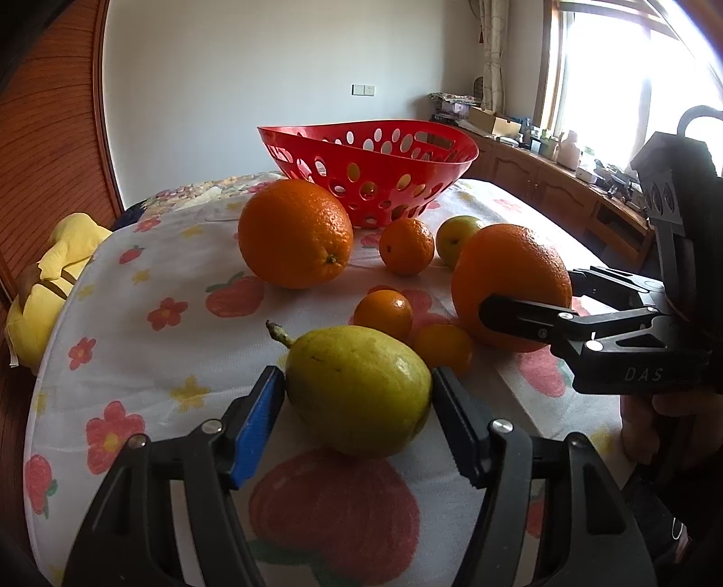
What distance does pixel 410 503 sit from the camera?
99 mm

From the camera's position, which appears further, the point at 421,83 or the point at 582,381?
the point at 421,83

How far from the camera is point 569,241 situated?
322 mm

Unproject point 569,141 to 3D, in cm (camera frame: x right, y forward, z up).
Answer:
(116.9, 101.7, 88.1)

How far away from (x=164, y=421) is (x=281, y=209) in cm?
14.2

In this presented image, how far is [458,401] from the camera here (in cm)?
8.7

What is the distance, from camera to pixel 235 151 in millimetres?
1640

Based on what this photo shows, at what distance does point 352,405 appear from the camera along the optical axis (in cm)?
9.1

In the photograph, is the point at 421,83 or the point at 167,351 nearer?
the point at 167,351

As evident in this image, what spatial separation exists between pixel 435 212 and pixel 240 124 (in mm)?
1859

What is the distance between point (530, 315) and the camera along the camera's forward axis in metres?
0.115

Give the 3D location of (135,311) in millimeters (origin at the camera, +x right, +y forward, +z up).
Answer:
(-185, 174, -10)

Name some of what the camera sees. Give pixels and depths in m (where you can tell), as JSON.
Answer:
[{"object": "yellow-green pear", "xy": [359, 391], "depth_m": 0.092}, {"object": "yellow plush toy", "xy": [50, 276]}]

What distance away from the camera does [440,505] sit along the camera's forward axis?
98 millimetres

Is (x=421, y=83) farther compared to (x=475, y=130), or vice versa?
(x=421, y=83)

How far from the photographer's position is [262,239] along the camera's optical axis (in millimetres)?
159

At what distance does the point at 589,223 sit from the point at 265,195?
1375mm

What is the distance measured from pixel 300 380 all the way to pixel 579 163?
1.772 metres
